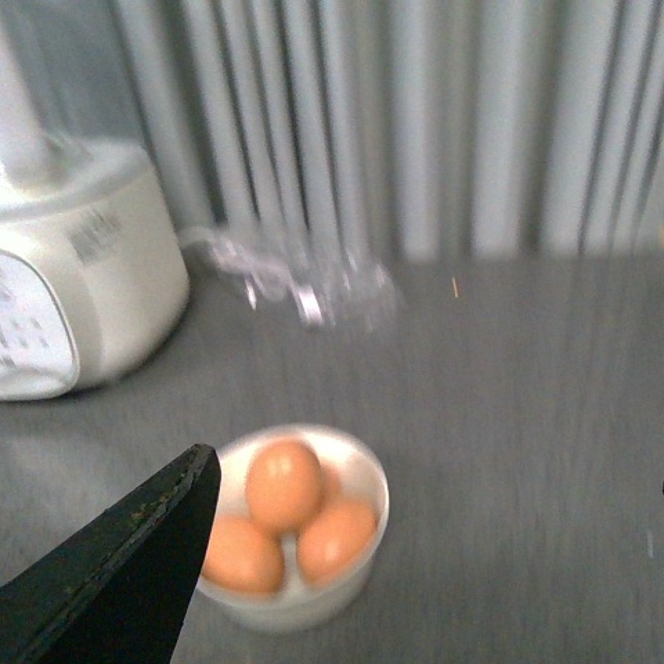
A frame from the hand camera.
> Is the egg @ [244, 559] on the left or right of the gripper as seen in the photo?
left
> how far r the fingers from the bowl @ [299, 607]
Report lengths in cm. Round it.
roughly 20 centimeters
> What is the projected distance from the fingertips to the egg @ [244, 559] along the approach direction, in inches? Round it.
roughly 4 inches
